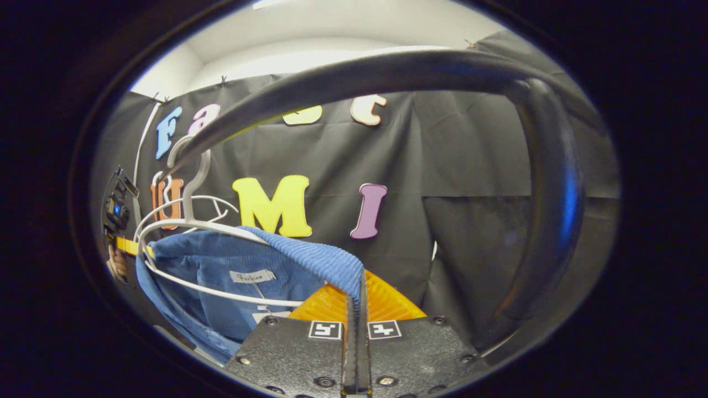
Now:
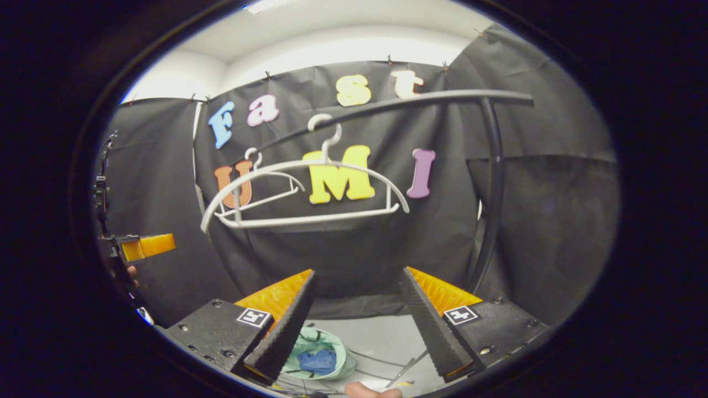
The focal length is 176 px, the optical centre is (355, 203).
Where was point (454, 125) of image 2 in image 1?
[413, 156]
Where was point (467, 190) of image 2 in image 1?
[421, 230]
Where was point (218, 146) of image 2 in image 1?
[157, 156]
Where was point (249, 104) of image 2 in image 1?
[195, 112]
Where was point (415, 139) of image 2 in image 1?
[365, 171]
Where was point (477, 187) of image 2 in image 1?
[432, 226]
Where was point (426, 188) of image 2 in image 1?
[374, 228]
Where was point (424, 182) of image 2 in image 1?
[371, 221]
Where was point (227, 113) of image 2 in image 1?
[173, 119]
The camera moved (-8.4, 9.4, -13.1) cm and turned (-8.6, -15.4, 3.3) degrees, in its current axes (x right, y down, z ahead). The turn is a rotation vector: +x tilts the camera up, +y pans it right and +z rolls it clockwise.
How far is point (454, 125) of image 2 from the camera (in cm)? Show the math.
Same point in image 1: (413, 156)
Lens distortion: too large to triangulate
Depth ≈ 81.1 cm
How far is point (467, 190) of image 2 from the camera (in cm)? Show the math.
Same point in image 1: (421, 230)
Lens distortion: too large to triangulate
Depth ≈ 85.7 cm
